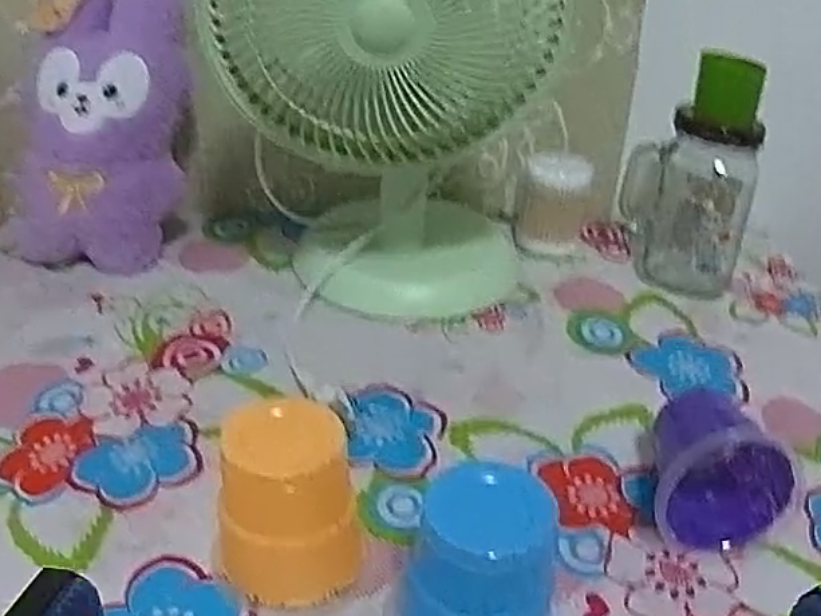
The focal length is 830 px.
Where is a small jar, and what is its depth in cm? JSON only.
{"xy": [555, 206], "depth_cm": 64.9}
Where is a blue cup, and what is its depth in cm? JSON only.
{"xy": [478, 567], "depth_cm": 29.3}
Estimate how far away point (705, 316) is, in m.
0.609
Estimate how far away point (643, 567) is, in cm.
39.1
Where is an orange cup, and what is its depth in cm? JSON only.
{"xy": [287, 501], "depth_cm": 32.1}
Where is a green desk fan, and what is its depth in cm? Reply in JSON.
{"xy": [394, 50], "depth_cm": 42.9}
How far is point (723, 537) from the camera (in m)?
0.403
